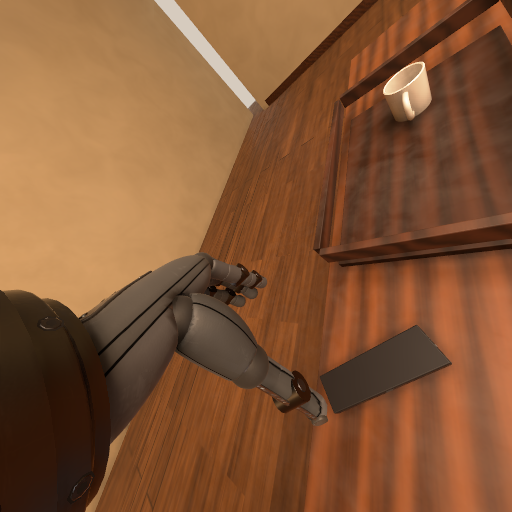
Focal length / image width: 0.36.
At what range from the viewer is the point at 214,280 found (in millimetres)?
151

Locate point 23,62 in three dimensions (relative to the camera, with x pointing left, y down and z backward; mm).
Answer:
(1897, -1579, -1639)

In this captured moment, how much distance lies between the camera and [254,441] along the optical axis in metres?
0.876

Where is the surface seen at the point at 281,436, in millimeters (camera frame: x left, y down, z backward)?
(-102, 723, -805)

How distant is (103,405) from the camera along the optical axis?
0.043 m

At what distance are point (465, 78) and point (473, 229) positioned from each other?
0.412m

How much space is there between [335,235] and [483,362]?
31.4cm

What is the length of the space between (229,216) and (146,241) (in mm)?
893

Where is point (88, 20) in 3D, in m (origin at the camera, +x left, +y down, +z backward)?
(1.668, -2.345, -2.000)

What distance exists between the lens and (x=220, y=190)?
2.780 metres

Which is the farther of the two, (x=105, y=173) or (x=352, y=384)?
(x=105, y=173)

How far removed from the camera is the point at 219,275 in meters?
0.131

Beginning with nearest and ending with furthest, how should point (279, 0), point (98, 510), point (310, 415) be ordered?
point (310, 415) < point (98, 510) < point (279, 0)

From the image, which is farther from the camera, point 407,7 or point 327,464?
point 407,7

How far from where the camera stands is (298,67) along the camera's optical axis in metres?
2.555

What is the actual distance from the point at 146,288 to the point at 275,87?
11.920ft

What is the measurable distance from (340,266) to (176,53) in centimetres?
366.8

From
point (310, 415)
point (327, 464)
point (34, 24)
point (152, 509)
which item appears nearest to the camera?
point (310, 415)

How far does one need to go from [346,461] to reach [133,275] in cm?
210.6

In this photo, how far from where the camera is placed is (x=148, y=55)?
2367mm

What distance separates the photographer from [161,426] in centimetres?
140.8

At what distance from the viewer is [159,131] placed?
7.613 feet
